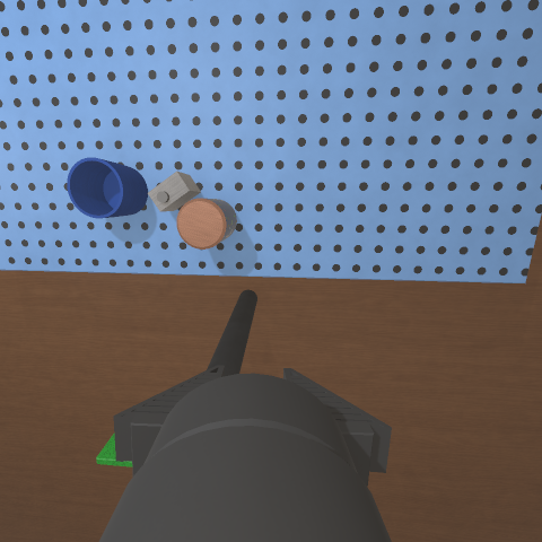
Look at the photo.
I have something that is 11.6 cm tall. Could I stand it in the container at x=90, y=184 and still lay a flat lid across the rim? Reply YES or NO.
NO
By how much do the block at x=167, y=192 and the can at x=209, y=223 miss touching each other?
1.9 cm
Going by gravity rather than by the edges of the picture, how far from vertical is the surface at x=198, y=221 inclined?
90 degrees
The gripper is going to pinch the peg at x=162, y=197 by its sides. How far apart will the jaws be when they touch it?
1.7 cm
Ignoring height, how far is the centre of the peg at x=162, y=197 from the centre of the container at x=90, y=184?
10.1 cm
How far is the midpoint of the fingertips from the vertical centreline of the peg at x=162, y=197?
20.0 cm
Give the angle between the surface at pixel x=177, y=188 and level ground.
1 degree
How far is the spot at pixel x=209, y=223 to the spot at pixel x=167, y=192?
9.8 cm
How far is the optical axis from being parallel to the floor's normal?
14 degrees
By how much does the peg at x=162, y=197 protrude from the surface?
0.8 cm
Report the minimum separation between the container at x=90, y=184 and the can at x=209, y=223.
9.5 cm
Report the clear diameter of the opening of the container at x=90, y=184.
8.1 cm
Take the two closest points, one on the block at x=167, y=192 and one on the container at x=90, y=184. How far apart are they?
2.8 cm
